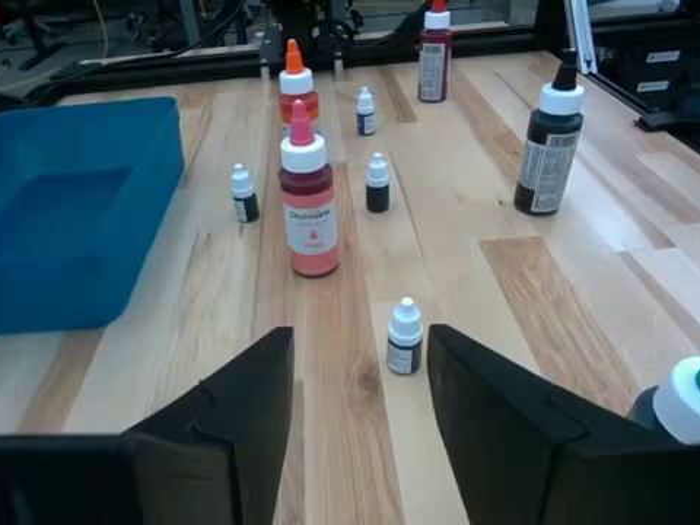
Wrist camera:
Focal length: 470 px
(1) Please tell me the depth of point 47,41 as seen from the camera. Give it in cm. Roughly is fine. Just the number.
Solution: 436
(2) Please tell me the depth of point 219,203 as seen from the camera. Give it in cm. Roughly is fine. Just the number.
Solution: 42
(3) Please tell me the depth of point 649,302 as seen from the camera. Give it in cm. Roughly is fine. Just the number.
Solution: 31
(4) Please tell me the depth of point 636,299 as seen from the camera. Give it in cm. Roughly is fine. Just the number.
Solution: 31
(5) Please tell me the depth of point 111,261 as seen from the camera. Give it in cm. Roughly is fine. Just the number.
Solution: 29
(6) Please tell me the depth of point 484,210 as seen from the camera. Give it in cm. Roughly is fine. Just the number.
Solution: 40
